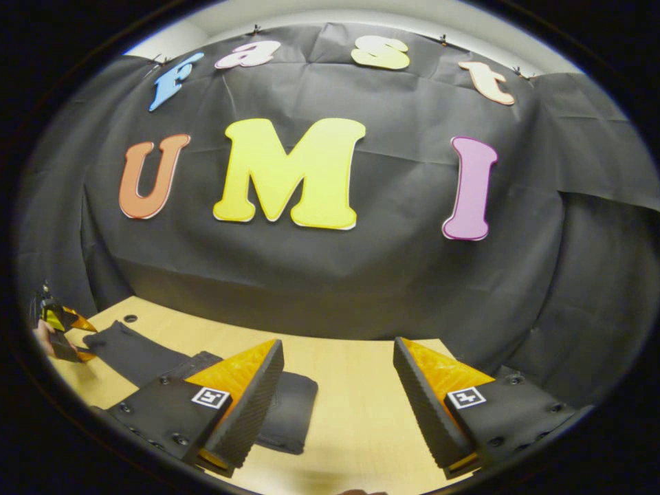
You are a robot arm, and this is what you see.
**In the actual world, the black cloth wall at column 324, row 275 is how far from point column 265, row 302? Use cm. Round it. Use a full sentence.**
A string stretched from the black cloth wall at column 324, row 275 to point column 265, row 302 would measure 22 cm.

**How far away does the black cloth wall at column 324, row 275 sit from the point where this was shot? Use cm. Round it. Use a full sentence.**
The camera is separated from the black cloth wall at column 324, row 275 by 64 cm.

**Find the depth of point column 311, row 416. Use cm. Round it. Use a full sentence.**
Measured from the camera, point column 311, row 416 is 34 cm away.

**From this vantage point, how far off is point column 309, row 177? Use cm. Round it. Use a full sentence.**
Looking through the camera, point column 309, row 177 is about 58 cm away.

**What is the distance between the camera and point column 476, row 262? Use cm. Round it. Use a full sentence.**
Point column 476, row 262 appears at a camera distance of 62 cm.

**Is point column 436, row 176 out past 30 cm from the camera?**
Yep

